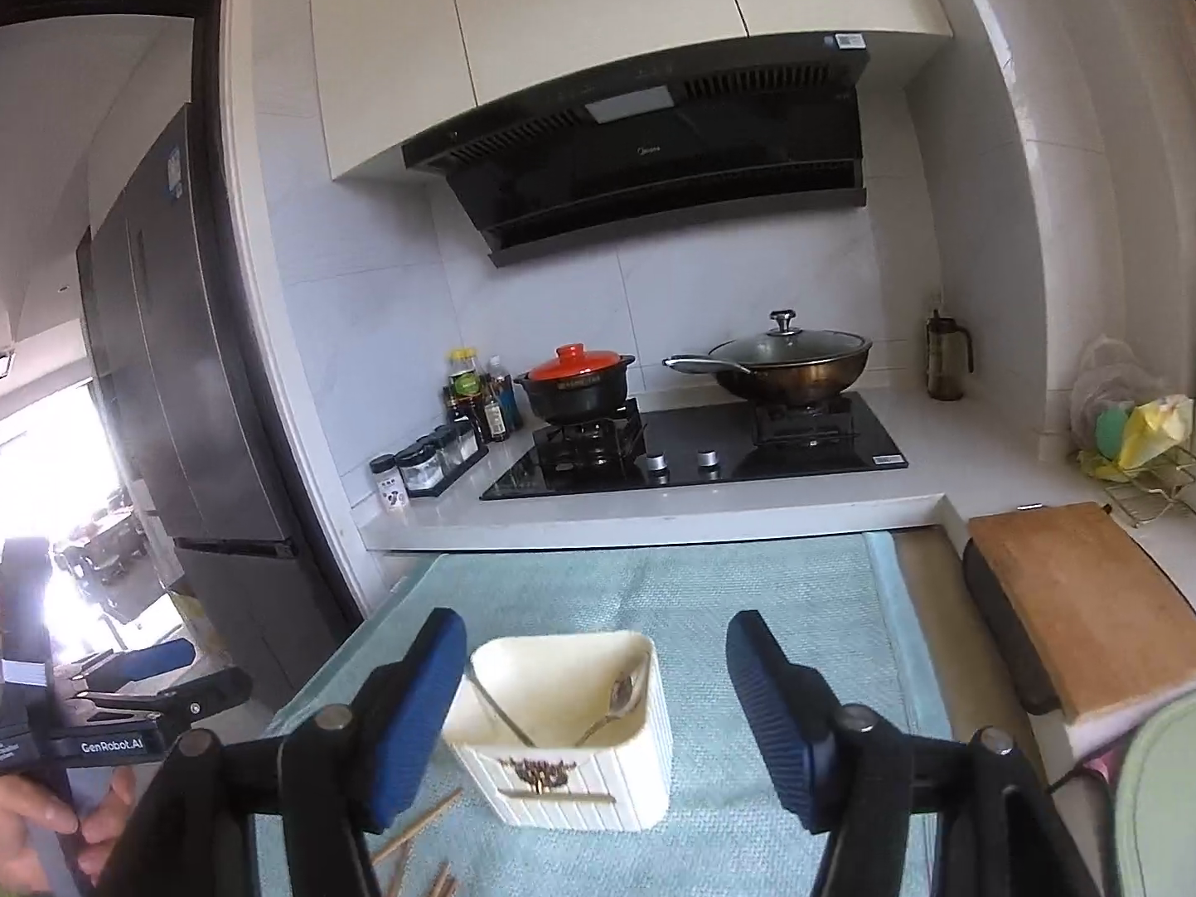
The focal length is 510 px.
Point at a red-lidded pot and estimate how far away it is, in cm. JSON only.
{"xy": [576, 387], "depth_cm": 97.5}
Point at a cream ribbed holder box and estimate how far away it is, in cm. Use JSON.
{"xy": [553, 682], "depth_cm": 44.5}
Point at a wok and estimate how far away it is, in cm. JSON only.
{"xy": [797, 368], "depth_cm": 77.9}
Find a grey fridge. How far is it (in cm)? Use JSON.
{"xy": [189, 413], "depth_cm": 95.6}
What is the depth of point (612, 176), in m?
0.945
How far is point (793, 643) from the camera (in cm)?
52.6
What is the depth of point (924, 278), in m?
0.959
